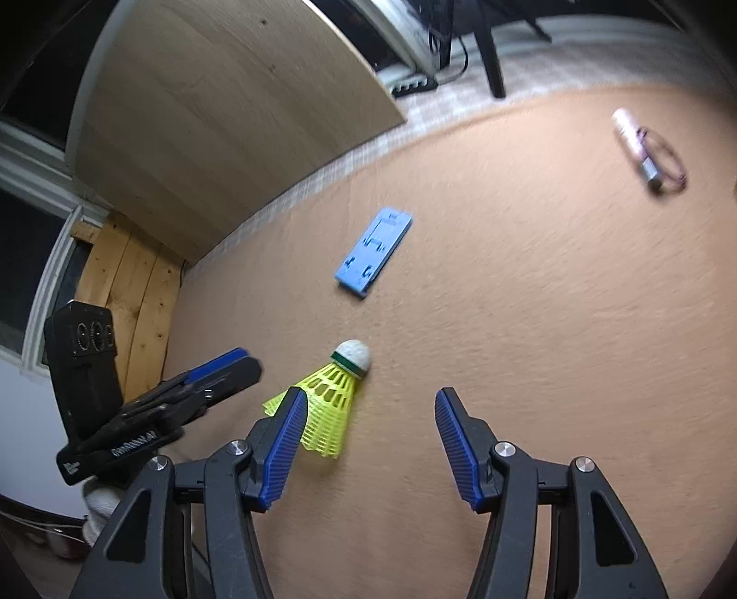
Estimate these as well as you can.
distance camera the spot at pixel (381, 118)
(in m)
0.272 m
For my depth test, please say which of the spot at pixel (277, 335) and the spot at pixel (176, 211) is the farther object.
the spot at pixel (176, 211)
Estimate depth: the spot at pixel (363, 325). (in m)
0.223 m
From the camera's viewpoint, is the spot at pixel (150, 176) closer in than the spot at pixel (423, 343)? Return a boolean.
false
So how far away from us is the spot at pixel (211, 116) in this picture in m?
0.262 m
Estimate the true distance between the spot at pixel (176, 211) and the spot at pixel (363, 325). (in m)
0.462 m
